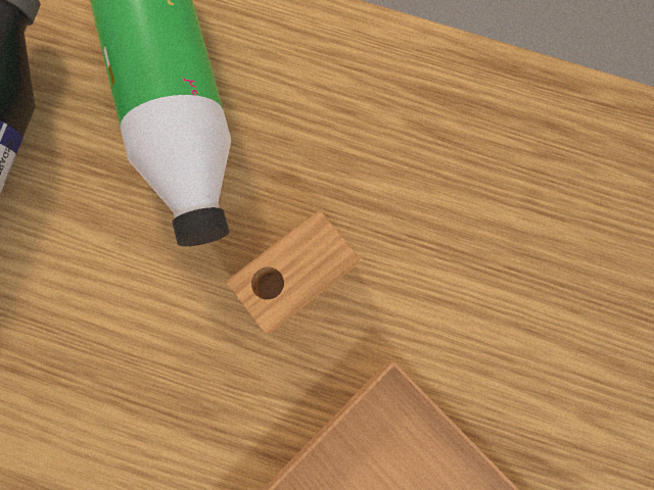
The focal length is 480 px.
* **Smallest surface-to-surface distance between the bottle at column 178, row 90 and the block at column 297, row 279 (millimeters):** 22 millimeters
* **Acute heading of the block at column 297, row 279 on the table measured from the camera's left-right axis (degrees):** 38 degrees
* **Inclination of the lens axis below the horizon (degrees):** 80 degrees
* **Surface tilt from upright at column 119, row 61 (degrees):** 57 degrees
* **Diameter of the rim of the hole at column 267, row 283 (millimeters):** 19 millimeters
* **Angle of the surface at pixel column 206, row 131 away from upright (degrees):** 40 degrees
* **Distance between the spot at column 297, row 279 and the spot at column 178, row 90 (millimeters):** 123 millimeters
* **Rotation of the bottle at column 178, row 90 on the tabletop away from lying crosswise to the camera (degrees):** 73 degrees
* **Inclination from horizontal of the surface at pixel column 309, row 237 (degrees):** 0 degrees
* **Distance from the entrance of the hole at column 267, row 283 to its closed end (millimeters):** 26 millimeters
